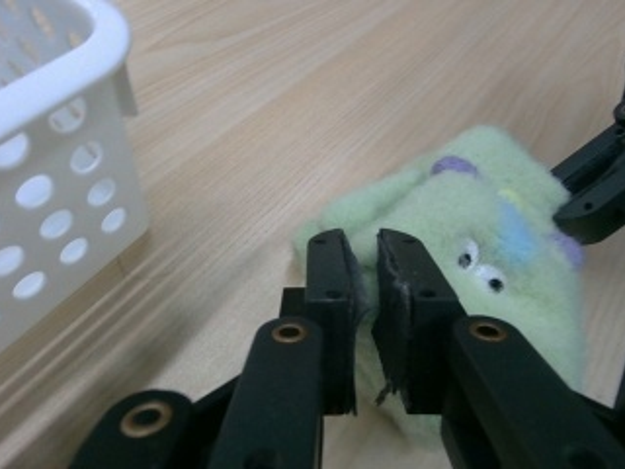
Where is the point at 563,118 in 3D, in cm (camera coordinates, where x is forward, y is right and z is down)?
(23.6, 14.4, -6.6)

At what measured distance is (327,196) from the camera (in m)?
0.184

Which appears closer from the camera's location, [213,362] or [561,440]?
[561,440]

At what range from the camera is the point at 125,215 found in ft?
0.472

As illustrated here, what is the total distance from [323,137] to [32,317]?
13.6 cm

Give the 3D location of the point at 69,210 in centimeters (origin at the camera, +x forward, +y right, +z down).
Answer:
(11.9, -6.7, -0.7)

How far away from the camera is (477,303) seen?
0.097m

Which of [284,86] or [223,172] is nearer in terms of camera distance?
[223,172]

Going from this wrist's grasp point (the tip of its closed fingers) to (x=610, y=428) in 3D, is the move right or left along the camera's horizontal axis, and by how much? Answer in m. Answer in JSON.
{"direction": "right", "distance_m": 0.026}

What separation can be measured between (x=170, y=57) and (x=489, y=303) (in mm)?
200

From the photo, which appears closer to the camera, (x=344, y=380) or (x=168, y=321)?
(x=344, y=380)

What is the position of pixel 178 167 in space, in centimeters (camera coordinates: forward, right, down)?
(18.3, -5.7, -2.9)

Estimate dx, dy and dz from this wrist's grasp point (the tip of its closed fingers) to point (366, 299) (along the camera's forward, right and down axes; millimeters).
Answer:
(-18, -2, 7)

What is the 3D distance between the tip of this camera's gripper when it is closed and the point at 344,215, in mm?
21

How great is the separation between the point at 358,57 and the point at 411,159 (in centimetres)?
7.9

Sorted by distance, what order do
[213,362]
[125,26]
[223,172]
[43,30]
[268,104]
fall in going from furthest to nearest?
1. [268,104]
2. [223,172]
3. [213,362]
4. [43,30]
5. [125,26]

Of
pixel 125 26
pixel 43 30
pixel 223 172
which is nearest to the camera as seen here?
pixel 125 26

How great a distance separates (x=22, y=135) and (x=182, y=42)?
6.27 inches

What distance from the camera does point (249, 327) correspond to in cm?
14.9

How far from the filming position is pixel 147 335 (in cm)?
14.3

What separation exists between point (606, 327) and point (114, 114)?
191mm

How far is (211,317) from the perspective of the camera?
0.490 ft

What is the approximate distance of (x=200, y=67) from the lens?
0.723ft

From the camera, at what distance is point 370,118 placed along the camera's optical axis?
0.707ft

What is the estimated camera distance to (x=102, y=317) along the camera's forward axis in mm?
145

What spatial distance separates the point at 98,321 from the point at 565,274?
146mm

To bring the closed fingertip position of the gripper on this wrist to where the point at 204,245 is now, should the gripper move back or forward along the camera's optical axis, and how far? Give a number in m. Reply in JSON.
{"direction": "forward", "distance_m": 0.051}
